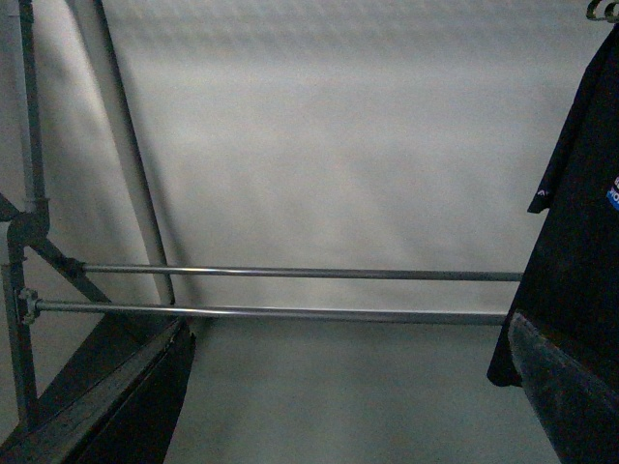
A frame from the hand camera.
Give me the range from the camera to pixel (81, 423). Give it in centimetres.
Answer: 6.5 centimetres.
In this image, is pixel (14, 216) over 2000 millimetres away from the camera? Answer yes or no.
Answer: No.
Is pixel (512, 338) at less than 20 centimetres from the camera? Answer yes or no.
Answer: Yes.
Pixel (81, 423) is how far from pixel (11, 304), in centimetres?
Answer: About 111.1 centimetres apart.
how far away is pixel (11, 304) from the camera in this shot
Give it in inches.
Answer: 36.5 inches.
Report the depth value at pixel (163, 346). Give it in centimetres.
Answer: Roughly 8.6 centimetres.
